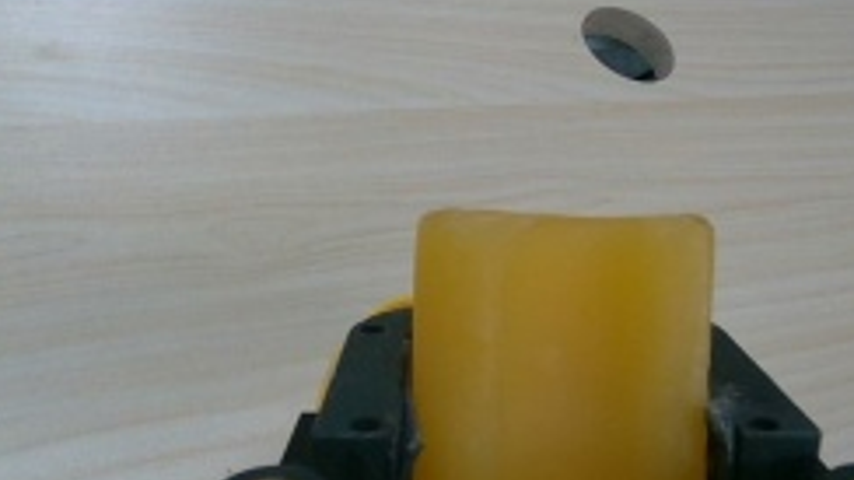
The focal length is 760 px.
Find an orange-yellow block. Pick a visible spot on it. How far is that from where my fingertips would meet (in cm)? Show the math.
Where the fingertips would meet: at (534, 366), depth ≈ 11.4 cm
Orange-yellow block: at (558, 299), depth ≈ 7.3 cm
Forward = object depth - fingertip depth = 7.3 - 11.4 = -4.1 cm
Right of the fingertips ≈ -0.1 cm
Down from the fingertips ≈ -0.9 cm
Straight-line distance = sqrt(forward^2 + right^2 + down^2) = sqrt((-4.1)^2 + (-0.1)^2 + (-0.9)^2) = 4.2 cm
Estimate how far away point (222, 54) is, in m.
0.28
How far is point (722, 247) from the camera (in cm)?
31.7
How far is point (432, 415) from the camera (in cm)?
7.8
